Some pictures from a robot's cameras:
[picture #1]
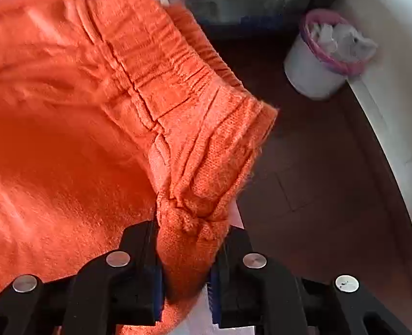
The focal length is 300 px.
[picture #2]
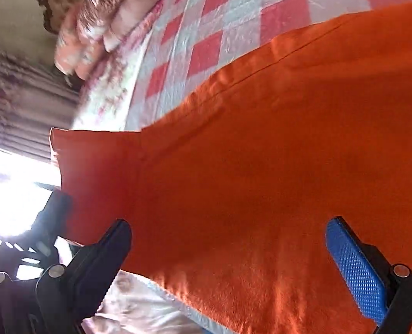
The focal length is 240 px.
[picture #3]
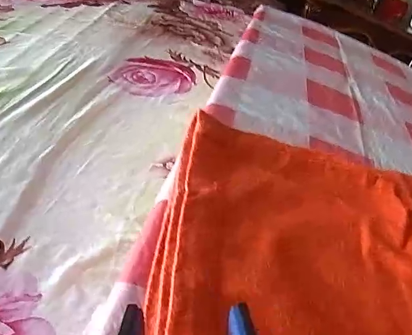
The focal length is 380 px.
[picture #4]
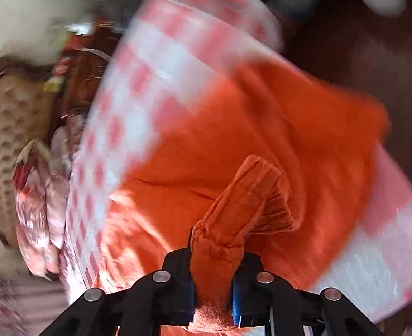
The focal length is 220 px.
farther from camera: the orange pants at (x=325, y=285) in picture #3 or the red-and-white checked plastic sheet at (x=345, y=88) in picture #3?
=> the red-and-white checked plastic sheet
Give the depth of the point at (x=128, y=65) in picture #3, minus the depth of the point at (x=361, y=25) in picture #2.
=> 16.0 inches
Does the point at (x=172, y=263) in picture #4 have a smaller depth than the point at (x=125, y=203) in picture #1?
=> yes
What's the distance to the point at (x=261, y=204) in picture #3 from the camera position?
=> 6.9 inches
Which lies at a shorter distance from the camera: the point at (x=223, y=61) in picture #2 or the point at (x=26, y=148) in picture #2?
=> the point at (x=223, y=61) in picture #2
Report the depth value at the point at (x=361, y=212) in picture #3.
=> 7.4 inches
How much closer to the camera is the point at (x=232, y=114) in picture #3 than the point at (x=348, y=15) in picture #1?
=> 20.4 inches
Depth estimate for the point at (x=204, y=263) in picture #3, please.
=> 5.6 inches
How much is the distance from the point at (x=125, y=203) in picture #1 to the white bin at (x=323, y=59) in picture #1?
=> 28.6 inches
